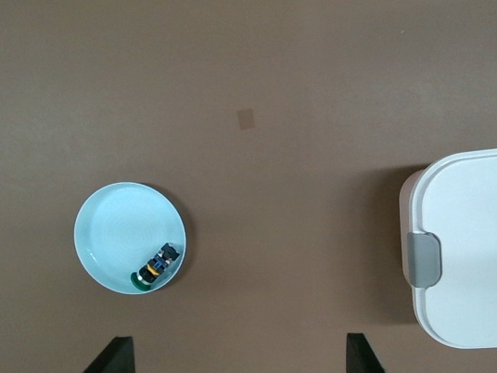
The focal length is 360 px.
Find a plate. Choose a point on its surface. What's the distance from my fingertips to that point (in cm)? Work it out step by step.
Where the fingertips would meet: pixel (242, 341), depth ~ 16.4 cm
Plate: pixel (127, 220), depth ~ 59.0 cm
Ahead = object depth - fingertip depth = 59.0 - 16.4 = 42.6 cm
Right of the fingertips ~ -21.6 cm
Down from the fingertips ~ -3.8 cm
Distance = sqrt(ahead**2 + right**2 + down**2) = sqrt(42.6**2 + (-21.6)**2 + (-3.8)**2) = 47.9 cm
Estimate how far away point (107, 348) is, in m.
0.138
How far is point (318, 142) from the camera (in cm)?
55.9
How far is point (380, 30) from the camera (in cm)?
53.3
